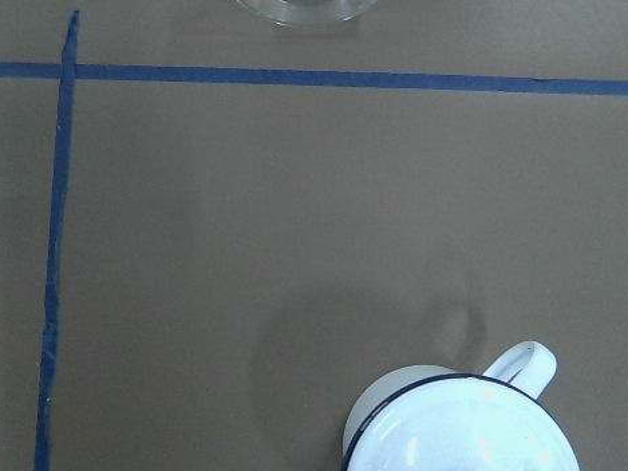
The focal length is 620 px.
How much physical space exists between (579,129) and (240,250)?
0.23 m

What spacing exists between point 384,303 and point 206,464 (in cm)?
14.8

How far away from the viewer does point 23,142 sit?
39.7 centimetres

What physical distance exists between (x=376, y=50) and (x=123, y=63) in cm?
16.2

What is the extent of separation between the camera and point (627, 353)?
0.38 m

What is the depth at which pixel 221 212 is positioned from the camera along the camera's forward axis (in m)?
0.39

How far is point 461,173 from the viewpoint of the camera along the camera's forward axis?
0.40 m

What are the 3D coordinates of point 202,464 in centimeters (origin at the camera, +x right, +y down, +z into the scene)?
(-6.8, 14.1, 37.6)

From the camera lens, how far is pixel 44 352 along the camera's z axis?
38.4 centimetres

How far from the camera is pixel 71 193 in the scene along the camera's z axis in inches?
15.51

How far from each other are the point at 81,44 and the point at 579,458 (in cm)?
40.6

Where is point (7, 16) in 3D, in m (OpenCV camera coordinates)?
(-0.197, -0.141, 0.406)

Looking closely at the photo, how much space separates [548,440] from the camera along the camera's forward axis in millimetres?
274

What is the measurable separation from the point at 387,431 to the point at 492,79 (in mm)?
239

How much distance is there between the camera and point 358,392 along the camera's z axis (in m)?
0.38

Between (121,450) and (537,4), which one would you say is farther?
(537,4)

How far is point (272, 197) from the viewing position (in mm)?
393

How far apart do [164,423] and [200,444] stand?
2.6 centimetres

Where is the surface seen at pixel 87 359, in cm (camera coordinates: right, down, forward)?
(-14.0, 7.7, 38.3)
